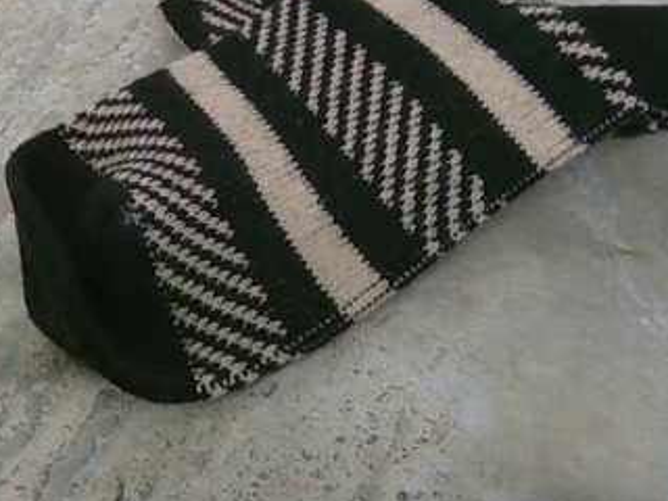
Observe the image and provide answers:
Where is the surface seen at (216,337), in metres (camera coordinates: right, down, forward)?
(-0.022, 0.016, 0.152)

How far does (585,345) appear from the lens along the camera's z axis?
0.159 metres

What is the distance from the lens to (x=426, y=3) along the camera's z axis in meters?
0.188

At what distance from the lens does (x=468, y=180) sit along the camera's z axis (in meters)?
0.166

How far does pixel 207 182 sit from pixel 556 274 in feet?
0.238

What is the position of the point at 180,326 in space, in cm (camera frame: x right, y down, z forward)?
(-2.9, 1.4, 15.3)

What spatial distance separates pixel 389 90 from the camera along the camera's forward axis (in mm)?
175

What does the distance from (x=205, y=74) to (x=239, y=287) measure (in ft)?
0.186

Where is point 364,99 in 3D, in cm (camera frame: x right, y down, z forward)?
(0.6, -3.3, 17.5)

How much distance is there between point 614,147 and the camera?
0.627ft

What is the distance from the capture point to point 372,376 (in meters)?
0.154

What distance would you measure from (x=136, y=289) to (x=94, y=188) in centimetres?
2.6

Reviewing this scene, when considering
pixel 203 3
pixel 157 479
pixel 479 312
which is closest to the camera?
pixel 157 479

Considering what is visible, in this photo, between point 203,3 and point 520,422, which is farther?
point 203,3

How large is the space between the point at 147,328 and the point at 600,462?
8.2 centimetres

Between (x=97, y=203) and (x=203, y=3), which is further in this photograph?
(x=203, y=3)

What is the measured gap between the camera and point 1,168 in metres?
0.190

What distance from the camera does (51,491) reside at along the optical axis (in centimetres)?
14.0

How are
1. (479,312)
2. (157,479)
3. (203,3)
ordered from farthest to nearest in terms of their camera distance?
(203,3)
(479,312)
(157,479)

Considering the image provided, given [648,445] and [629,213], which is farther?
[629,213]

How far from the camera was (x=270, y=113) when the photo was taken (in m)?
0.177

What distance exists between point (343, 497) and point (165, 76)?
0.101 m
